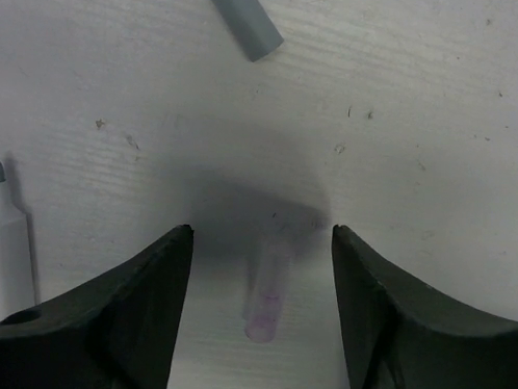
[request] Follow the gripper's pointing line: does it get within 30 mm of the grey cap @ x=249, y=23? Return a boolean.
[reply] false
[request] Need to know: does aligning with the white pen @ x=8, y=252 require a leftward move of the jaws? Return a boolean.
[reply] true
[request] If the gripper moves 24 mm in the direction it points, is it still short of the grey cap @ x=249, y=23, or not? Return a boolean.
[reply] true
